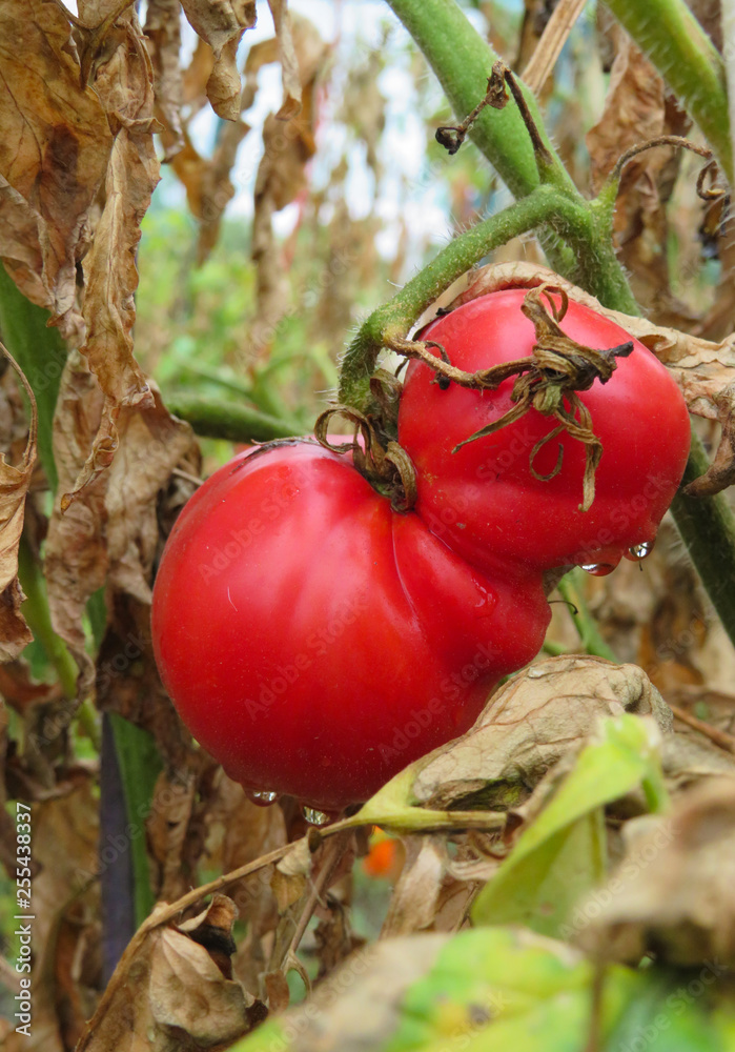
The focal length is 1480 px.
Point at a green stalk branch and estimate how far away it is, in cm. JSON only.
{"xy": [444, 278], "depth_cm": 29.2}
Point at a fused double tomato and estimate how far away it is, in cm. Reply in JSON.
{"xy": [392, 589], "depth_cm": 28.2}
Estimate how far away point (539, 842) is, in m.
0.205
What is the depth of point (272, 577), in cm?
28.1
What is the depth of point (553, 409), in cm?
26.0
